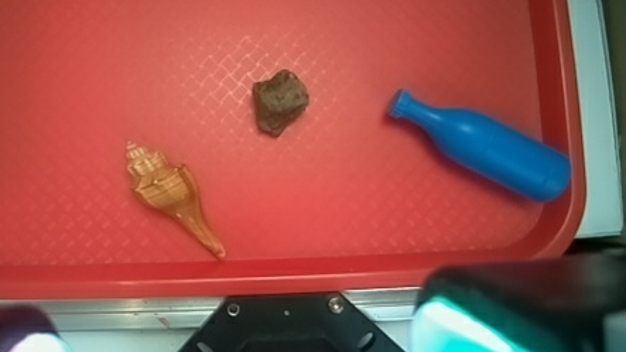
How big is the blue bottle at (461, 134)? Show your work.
Actual size ≈ 12.0 cm
Endpoints: (395, 101), (566, 187)
Size in the image = √((566 - 395)² + (187 - 101)²) = 191 px
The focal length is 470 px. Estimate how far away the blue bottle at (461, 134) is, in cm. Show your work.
Depth = focal length · actual size / size in the image = 470 · 12.0 / 191 = 29.5 cm
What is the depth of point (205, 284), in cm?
27.6
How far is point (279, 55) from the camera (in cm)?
29.5
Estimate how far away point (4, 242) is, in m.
0.281
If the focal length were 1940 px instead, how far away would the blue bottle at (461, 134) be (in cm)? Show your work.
Depth = focal length · actual size / size in the image = 1940 · 12.0 / 191 = 121.9 cm
